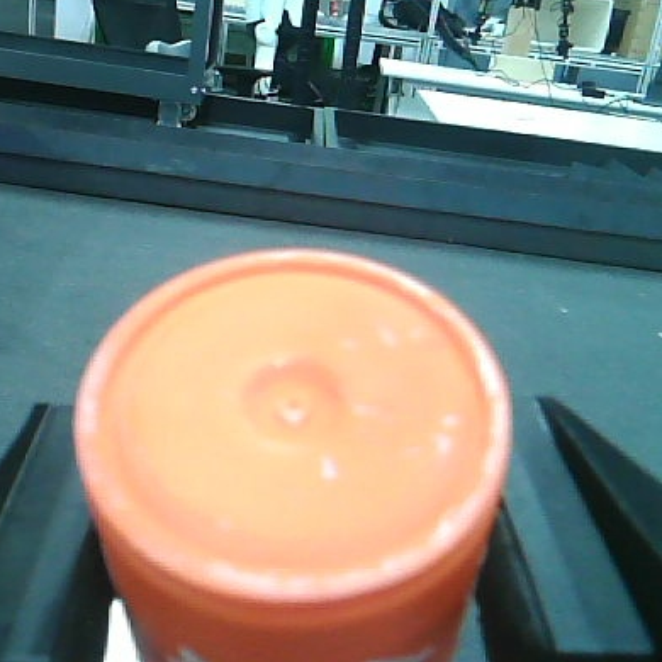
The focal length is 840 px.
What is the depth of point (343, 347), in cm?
9.4
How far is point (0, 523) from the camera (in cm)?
8.6
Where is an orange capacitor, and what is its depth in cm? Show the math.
Position in the image: (292, 426)
Edge pixels: (77, 456), (508, 456)
Apparent span = 508 - 77 = 431 px
True span ~ 4.3 cm
Depth = focal length * true span / apparent span = 840 * 4.3 / 431 = 8.4 cm
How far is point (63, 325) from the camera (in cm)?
73.2
